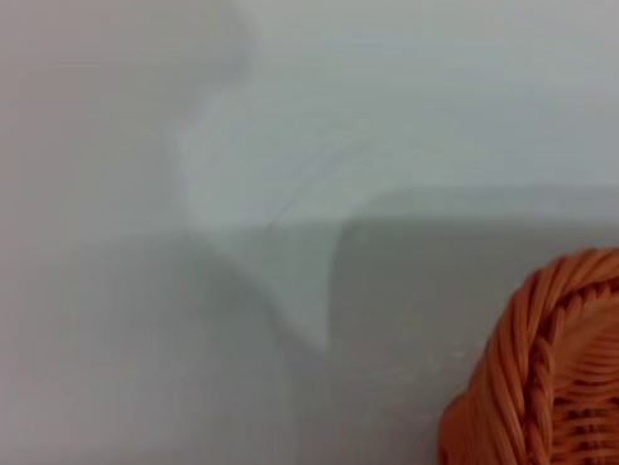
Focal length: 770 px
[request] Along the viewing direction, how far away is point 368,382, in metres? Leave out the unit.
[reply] 0.269
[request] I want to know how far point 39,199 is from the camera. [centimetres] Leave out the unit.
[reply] 27.0
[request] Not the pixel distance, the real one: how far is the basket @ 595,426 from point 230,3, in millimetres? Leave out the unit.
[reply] 203
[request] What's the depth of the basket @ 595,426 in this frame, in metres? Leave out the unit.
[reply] 0.256
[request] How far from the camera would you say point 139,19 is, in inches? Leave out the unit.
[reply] 11.5
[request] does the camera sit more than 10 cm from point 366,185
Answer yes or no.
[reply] Yes
